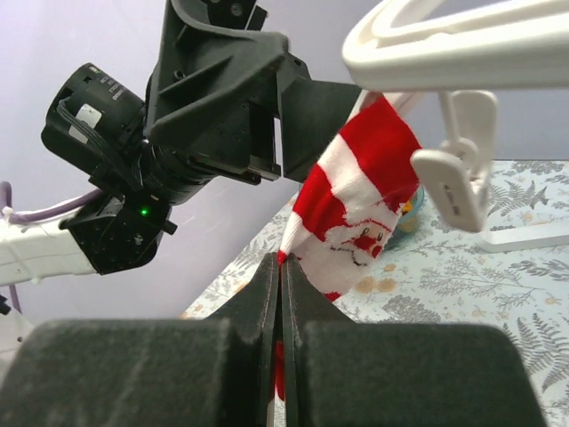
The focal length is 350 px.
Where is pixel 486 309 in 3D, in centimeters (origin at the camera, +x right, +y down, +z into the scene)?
(27.8, 12.6, 47.7)

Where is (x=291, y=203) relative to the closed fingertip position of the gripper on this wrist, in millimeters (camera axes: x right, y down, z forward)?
(19, -58, 814)

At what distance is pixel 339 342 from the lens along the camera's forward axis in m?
0.033

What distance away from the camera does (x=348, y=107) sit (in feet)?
0.580

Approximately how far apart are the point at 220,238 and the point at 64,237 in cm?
61.1

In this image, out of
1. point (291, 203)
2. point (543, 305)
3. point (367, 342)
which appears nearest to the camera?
point (367, 342)

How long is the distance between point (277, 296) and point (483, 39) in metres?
0.082

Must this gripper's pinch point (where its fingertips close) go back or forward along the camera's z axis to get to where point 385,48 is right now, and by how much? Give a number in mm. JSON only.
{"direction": "back", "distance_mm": 48}

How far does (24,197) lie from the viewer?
2.011 feet

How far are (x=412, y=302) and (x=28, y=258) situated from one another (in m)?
0.496

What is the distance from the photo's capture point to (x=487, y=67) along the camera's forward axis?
0.080m

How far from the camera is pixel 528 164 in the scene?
25.49 inches

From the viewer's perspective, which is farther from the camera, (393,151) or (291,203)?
(291,203)

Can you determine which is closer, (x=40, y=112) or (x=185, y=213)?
(x=40, y=112)

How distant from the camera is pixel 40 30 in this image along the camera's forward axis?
58.8cm

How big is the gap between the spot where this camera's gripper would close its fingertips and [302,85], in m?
0.116

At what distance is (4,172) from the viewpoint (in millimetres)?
591

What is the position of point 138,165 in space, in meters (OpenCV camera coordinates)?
(-0.113, -0.040, 0.268)

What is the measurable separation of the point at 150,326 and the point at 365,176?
0.111 meters

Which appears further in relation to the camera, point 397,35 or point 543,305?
point 543,305

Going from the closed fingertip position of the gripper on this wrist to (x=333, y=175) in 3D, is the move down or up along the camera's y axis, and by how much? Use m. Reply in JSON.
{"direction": "up", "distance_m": 0.035}

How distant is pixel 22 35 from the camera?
574 millimetres

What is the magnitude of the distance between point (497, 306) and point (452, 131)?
444mm

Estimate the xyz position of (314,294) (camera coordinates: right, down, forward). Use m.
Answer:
(0.008, 0.021, 0.098)

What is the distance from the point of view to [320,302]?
0.091 metres

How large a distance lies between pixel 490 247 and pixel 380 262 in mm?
180

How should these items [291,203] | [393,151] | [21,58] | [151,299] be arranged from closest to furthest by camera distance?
1. [393,151]
2. [21,58]
3. [151,299]
4. [291,203]
